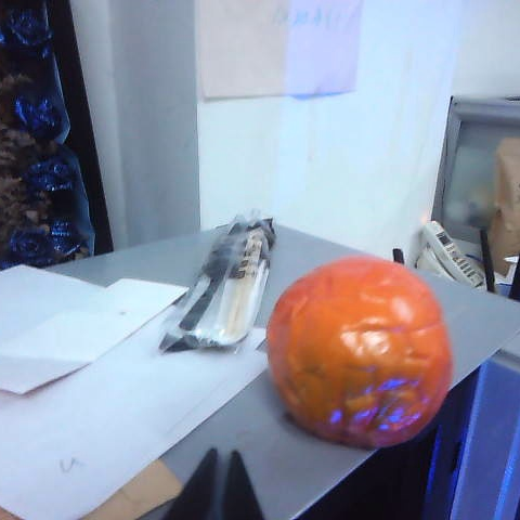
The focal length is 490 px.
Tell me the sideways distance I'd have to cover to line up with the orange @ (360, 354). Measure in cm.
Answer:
4.0 cm right, approximately.
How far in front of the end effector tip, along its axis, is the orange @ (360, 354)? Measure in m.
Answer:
0.071 m ahead.
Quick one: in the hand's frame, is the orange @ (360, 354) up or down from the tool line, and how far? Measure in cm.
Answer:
The gripper should go 3.3 cm down.
